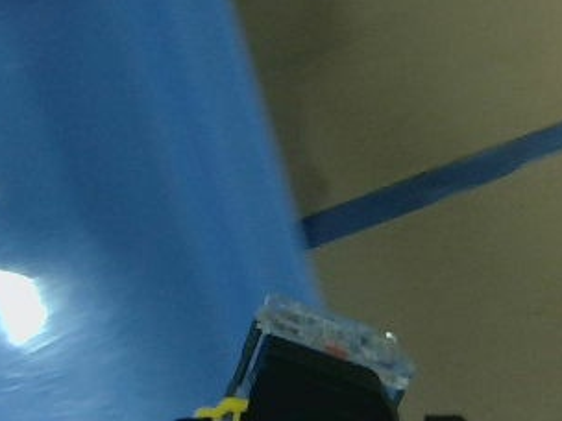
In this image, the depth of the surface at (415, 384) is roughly 264 mm.
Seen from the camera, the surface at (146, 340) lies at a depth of 240 mm.
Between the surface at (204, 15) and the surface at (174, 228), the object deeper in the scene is the surface at (174, 228).
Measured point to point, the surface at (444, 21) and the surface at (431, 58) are 11 mm apart.
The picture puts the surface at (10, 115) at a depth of 222 mm.
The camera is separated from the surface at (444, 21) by 246 mm.
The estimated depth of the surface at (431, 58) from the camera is 246 mm.
